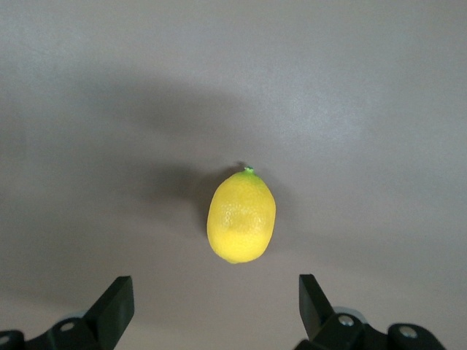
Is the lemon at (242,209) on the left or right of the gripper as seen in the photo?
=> Going by the photo, right.
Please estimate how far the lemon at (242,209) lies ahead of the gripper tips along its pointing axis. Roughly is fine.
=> Roughly 8 centimetres.
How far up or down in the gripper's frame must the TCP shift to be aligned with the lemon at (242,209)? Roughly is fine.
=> It's 2 centimetres up in the gripper's frame.
